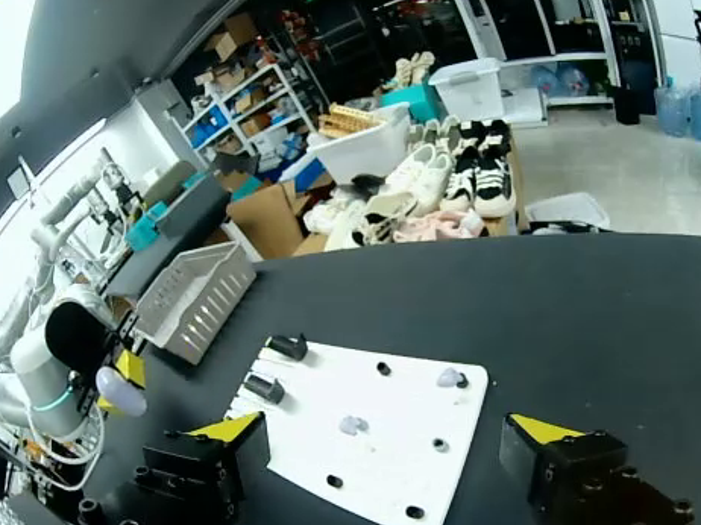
Prompt: distance the point at 439,518 and the point at 422,105
[centimeters]
Response: approximately 145 cm

Prompt: The point at 553,141 — depth? [centimeters]
Response: approximately 194 cm

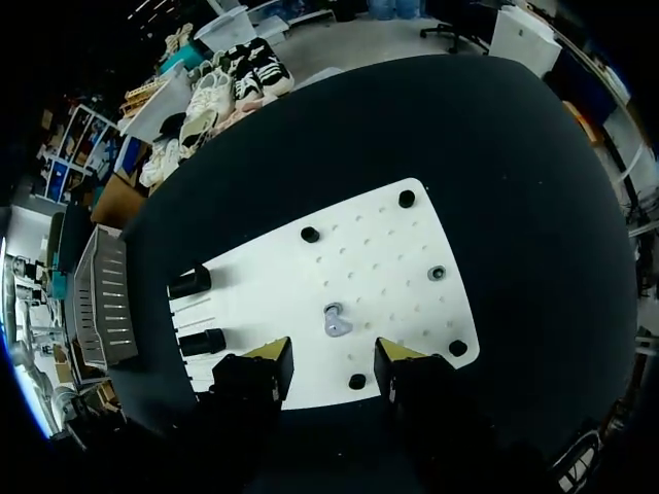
Prompt: distance the point at 185,329 and the point at 151,287
[centimeters]
Response: approximately 11 cm

Prompt: The point at 343,197 — depth? [centimeters]
Response: approximately 18 cm

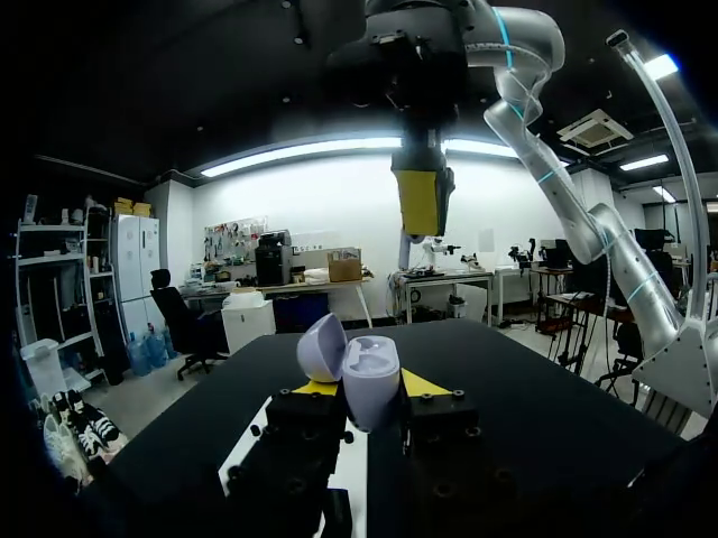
Prompt: distance the point at 453,243 and the point at 357,433
[centimeters]
Response: approximately 313 cm

Prompt: The point at 357,433 — depth? [centimeters]
Response: approximately 24 cm

